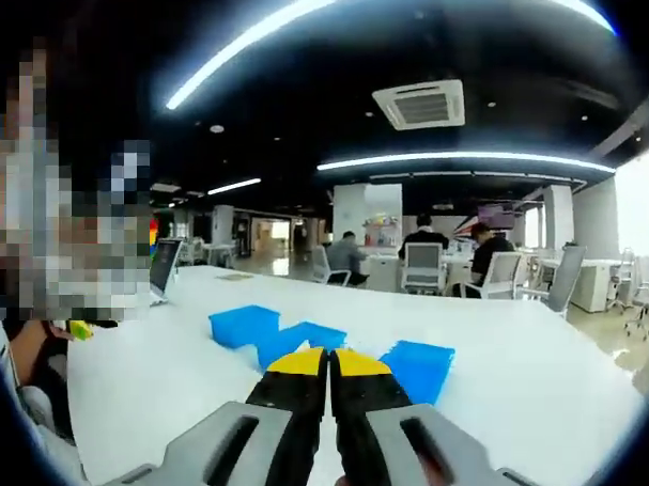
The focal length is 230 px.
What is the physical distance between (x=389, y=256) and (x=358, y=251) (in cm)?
49.5

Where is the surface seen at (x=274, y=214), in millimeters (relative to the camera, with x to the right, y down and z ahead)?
(-1080, -621, 4770)

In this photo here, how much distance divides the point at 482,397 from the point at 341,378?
1.250 ft

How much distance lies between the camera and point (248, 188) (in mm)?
4774

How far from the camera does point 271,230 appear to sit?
187.12 inches

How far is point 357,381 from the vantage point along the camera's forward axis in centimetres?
7.9

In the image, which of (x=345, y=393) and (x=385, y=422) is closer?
(x=385, y=422)

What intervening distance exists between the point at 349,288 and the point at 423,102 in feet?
6.63

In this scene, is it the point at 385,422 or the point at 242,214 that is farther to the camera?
the point at 242,214

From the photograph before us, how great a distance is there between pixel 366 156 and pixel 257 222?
8.717 feet

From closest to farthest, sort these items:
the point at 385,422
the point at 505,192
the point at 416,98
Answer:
the point at 385,422 < the point at 416,98 < the point at 505,192

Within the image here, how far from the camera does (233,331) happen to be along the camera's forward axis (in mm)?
470

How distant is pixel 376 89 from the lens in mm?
1859

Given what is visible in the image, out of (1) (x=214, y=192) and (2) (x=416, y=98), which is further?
(1) (x=214, y=192)

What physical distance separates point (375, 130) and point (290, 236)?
109.17 inches

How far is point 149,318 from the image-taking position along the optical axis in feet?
1.76

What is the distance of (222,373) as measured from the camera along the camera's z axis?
360 millimetres

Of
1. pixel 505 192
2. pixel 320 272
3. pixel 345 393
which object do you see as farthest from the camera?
pixel 505 192

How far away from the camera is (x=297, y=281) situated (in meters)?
1.34

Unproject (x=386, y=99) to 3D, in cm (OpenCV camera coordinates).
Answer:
(63.1, -146.8, 192.2)

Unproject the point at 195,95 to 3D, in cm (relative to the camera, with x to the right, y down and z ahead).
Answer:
(-153.7, -174.8, 193.4)

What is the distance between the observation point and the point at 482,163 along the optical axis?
10.962 feet

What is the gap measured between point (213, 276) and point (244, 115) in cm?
224.7
